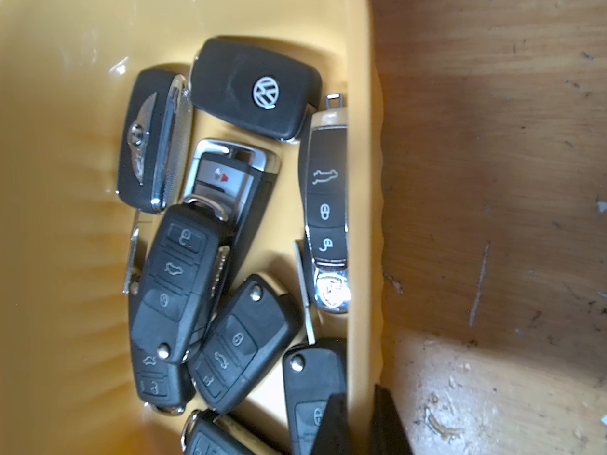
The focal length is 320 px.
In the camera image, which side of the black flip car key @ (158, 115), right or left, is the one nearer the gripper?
Right
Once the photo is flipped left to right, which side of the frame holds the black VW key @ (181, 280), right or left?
Right
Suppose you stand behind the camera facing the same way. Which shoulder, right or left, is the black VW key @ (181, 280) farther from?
Right
